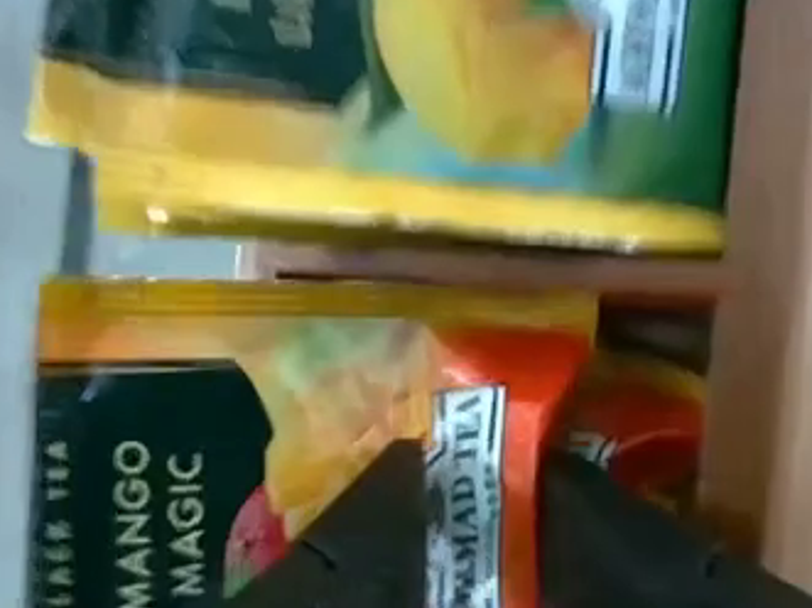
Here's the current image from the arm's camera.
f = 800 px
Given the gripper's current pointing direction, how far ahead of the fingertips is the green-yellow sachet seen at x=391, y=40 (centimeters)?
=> 2.5 centimeters more.
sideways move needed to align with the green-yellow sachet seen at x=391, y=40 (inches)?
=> About 0.6 inches to the left.
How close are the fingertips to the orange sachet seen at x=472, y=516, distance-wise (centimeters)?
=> Around 0.9 centimeters, I'd say.
